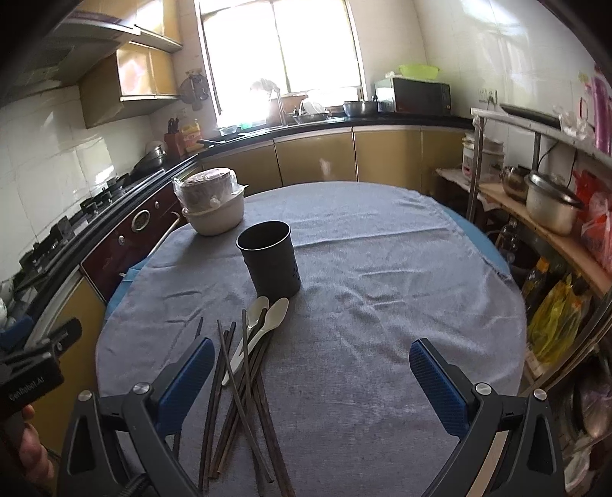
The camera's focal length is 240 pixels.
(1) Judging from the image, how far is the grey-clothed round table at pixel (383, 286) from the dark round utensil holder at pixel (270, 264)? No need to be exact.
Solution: ~170 mm
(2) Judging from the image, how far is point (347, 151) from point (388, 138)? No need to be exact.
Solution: ~244 mm
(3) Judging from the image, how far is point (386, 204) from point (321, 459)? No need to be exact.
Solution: ~552 mm
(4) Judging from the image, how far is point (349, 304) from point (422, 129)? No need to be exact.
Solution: ~1253 mm
